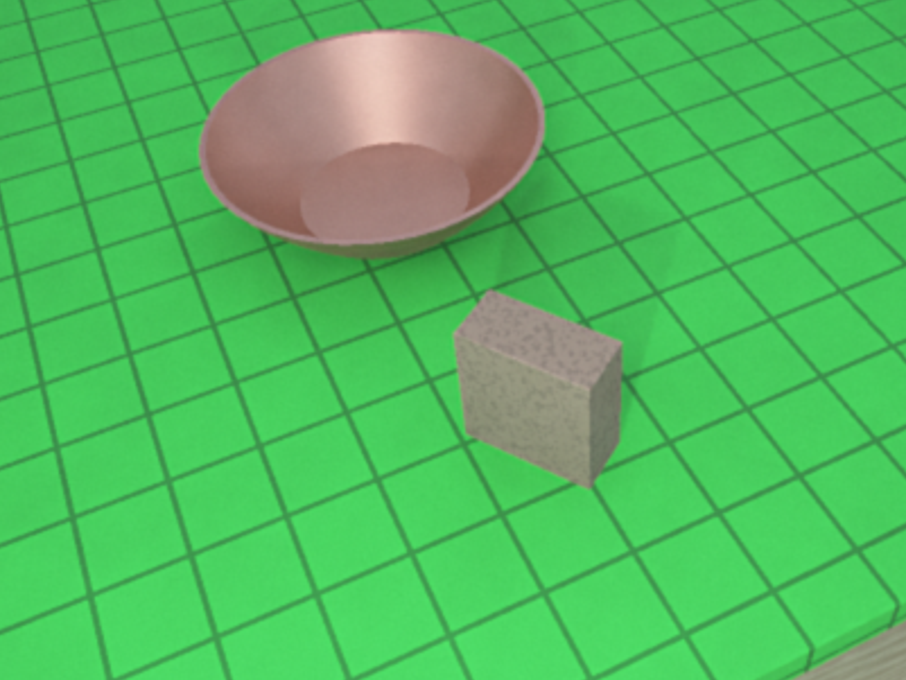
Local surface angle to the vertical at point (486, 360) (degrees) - 1 deg
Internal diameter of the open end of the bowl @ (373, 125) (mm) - 235 mm
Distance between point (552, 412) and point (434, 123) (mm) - 337 mm
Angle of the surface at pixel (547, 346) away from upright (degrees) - 90 deg
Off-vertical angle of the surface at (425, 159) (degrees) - 89 deg
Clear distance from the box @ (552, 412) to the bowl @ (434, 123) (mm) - 86 mm
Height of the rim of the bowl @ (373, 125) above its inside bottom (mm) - 67 mm
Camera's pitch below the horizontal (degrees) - 48 deg
